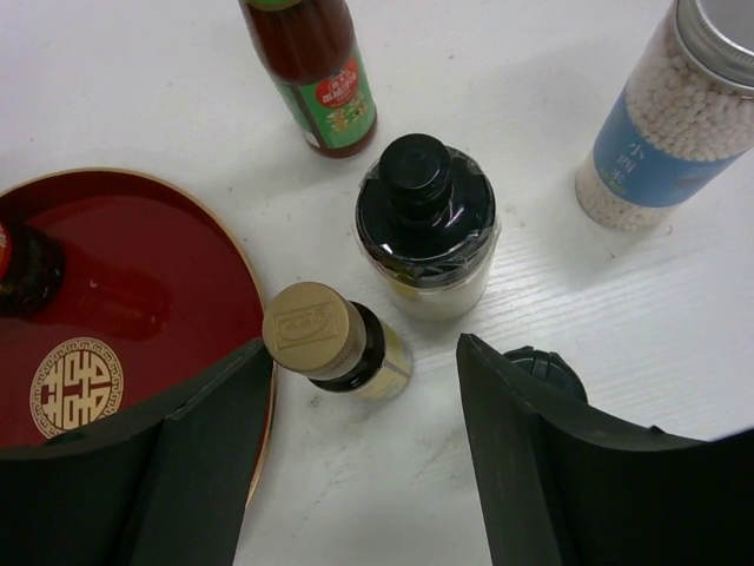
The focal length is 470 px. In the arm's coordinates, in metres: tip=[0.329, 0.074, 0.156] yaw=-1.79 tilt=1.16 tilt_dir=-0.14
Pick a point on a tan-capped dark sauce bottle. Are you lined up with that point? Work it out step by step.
Tan-capped dark sauce bottle: at (323, 336)
Going straight down, the gripper lands at: (369, 351)
Error right in the image ≈ -0.010 m
Error up in the image ≈ 0.002 m
Image right, in the arm's axes = (cos(yaw), sin(yaw)) = (cos(-1.79), sin(-1.79)) = (-0.217, -0.976)
Image up, in the arm's axes = (-sin(yaw), cos(yaw)) = (0.976, -0.217)
Move = error right × image right + error up × image up = -0.010 × (-0.217, -0.976) + 0.002 × (0.976, -0.217) = (0.004, 0.009) m
New position = tip + move = (0.329, 0.074) + (0.004, 0.009) = (0.333, 0.083) m
Length of the move = √(0.004² + 0.009²) = 0.010 m
Lined up (within 0.02 m)? 0.010 < 0.02, so yes
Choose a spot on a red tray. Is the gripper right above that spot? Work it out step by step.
Red tray: at (158, 300)
Going straight down, the gripper lands at: (369, 351)
Error right in the image ≈ -0.171 m
Error up in the image ≈ 0.058 m
Image right, in the arm's axes = (cos(yaw), sin(yaw)) = (cos(-1.79), sin(-1.79)) = (-0.217, -0.976)
Image up, in the arm's axes = (-sin(yaw), cos(yaw)) = (0.976, -0.217)
Move = error right × image right + error up × image up = -0.171 × (-0.217, -0.976) + 0.058 × (0.976, -0.217) = (0.094, 0.154) m
New position = tip + move = (0.329, 0.074) + (0.094, 0.154) = (0.423, 0.228) m
Length of the move = √(0.094² + 0.154²) = 0.180 m
Lined up (within 0.02 m)? 0.180 ≥ 0.02, so no
